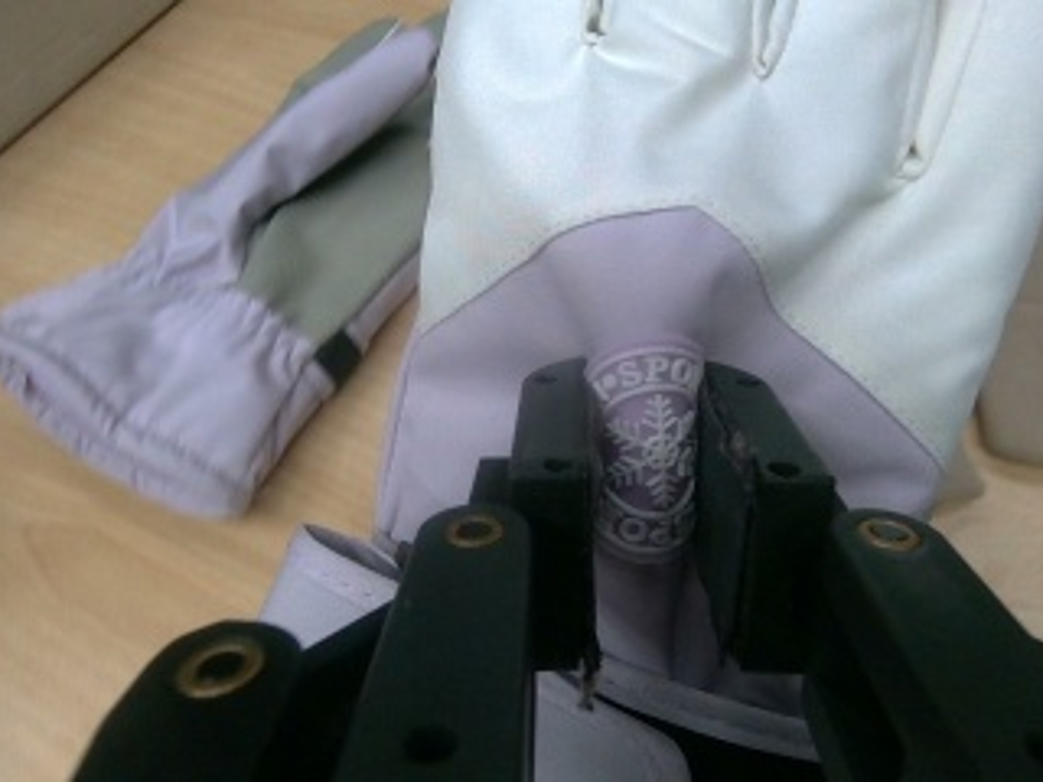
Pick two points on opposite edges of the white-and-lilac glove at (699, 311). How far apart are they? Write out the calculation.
Real span ≈ 10.0 cm
Opposite edges: (426, 237), (977, 387)
Span in the image = √((977 - 426)² + (387 - 237)²) = 571 px
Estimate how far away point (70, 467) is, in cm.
24.9
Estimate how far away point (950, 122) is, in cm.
11.2
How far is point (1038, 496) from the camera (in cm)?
21.5
